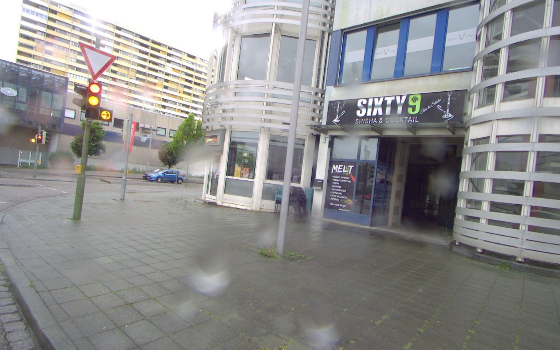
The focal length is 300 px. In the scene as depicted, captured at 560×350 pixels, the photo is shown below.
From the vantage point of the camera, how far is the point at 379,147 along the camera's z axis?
1055 cm

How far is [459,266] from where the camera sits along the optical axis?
19.8 ft

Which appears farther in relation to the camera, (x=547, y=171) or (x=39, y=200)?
(x=39, y=200)

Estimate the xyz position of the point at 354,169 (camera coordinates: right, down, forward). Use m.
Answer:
(2.73, -0.17, 11.09)

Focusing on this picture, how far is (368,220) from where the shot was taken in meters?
10.6

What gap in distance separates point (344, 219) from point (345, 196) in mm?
813

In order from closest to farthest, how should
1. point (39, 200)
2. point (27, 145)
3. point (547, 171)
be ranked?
point (547, 171) < point (39, 200) < point (27, 145)

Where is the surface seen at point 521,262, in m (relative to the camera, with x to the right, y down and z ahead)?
(4.89, 1.71, 6.15)

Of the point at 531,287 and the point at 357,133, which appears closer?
the point at 531,287

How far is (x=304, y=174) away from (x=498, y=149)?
699 cm

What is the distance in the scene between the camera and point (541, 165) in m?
6.47

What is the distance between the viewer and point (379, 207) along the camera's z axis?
11.0 m

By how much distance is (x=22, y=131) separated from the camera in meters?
43.9

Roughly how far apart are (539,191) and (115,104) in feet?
188

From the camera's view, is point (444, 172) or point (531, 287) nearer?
point (531, 287)

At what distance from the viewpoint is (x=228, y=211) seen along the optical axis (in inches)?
475

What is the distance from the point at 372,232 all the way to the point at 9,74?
155 ft

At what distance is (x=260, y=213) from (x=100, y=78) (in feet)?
23.2

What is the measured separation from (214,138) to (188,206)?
10.3ft

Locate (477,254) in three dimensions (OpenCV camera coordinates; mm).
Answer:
(4378, 1696, 6722)

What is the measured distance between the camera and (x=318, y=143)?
1289cm

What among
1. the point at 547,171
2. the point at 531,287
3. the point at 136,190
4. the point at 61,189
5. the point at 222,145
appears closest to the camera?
the point at 531,287

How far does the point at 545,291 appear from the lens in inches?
194
